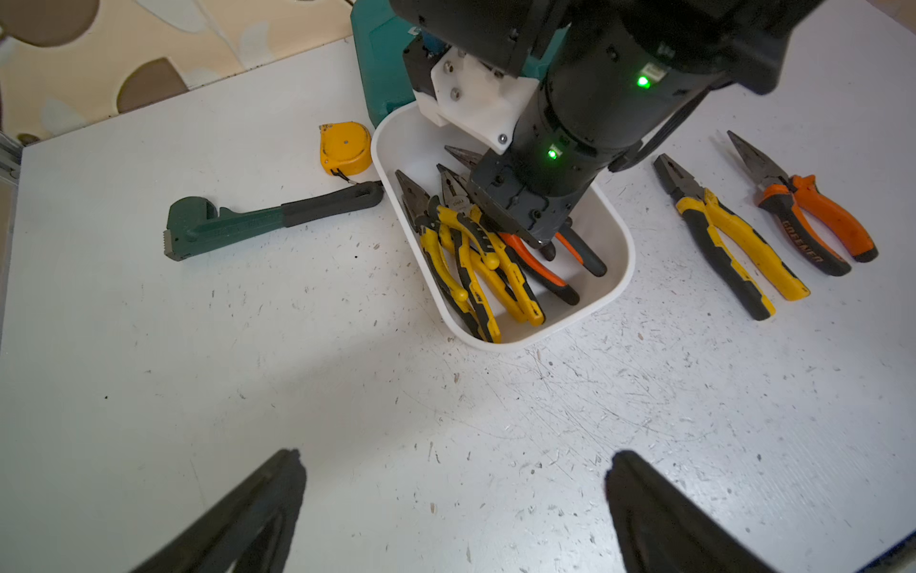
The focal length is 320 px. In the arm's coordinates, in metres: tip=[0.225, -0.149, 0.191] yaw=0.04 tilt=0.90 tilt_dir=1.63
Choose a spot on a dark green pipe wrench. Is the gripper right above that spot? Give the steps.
Dark green pipe wrench: at (198, 231)
Spot straight below the gripper: (463, 448)
Error right in the picture ~ -0.271 m
Error up in the picture ~ 0.189 m
Picture right, in the arm's axes = (cos(yaw), sin(yaw)) = (cos(0.04), sin(0.04)) = (0.999, 0.040)
Picture up, in the arm's axes = (-sin(yaw), cos(yaw)) = (-0.040, 0.999)
Move = error right * picture right + error up * picture up = -0.271 * (0.999, 0.040) + 0.189 * (-0.040, 0.999) = (-0.278, 0.178) m
New position = tip + move = (0.225, -0.149) + (-0.278, 0.178) = (-0.053, 0.029) m
Length of the move = sqrt((-0.278)**2 + 0.178**2) = 0.330 m
Lined up (within 0.02 m)? 0.330 >= 0.02, so no
